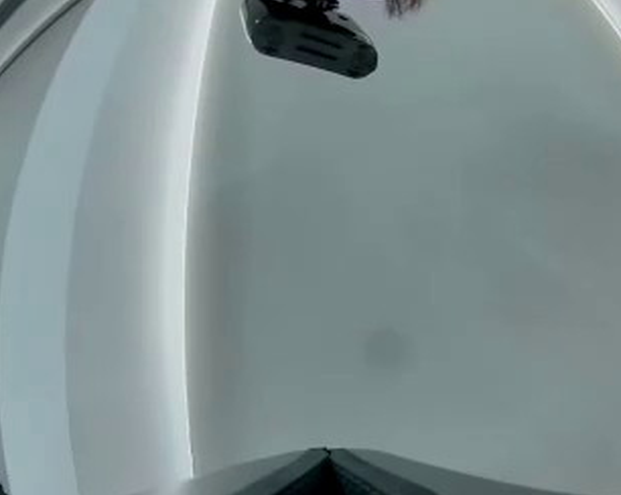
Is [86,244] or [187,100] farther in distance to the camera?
[187,100]

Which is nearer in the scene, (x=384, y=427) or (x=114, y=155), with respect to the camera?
(x=384, y=427)

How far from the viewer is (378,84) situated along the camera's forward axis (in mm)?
430

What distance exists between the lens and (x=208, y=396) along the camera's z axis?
1.216 ft

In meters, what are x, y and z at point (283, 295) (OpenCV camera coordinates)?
(-0.035, 0.059, 0.380)

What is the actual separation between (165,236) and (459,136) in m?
0.417

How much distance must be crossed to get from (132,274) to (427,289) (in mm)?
355

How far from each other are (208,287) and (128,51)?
39.6cm

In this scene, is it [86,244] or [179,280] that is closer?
[86,244]

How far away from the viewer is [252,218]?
42.5 cm

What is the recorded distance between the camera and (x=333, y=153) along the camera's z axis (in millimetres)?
416

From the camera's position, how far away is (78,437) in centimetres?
23.9

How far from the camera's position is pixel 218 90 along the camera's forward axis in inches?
20.65

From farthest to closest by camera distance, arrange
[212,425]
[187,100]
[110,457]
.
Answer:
[187,100] > [212,425] > [110,457]

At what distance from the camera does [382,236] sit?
363mm

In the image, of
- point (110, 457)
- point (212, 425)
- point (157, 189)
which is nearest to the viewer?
point (110, 457)

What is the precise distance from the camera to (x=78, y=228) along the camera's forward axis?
305 millimetres

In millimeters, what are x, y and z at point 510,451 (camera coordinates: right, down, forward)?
(219, 213, 247)

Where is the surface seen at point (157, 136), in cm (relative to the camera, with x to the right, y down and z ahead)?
(-22.9, -17.2, 43.7)

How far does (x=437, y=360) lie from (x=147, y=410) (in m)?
0.354

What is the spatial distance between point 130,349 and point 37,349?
0.353ft

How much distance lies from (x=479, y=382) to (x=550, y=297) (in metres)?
0.125

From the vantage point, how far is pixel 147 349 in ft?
1.137
